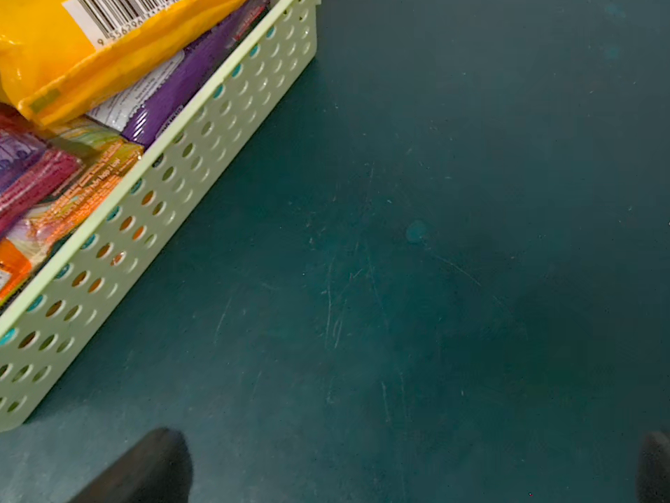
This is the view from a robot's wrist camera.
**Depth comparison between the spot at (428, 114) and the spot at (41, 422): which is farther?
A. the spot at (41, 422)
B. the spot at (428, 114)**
B. the spot at (428, 114)

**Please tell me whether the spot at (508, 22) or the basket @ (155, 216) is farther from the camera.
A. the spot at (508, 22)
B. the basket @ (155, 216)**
A. the spot at (508, 22)

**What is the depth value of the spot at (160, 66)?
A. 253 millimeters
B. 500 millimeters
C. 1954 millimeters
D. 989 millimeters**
A. 253 millimeters

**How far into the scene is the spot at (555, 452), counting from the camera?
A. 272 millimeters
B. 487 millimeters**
A. 272 millimeters

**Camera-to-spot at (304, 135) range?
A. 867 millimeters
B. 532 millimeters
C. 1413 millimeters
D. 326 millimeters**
D. 326 millimeters

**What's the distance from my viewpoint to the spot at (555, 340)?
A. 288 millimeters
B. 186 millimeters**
A. 288 millimeters

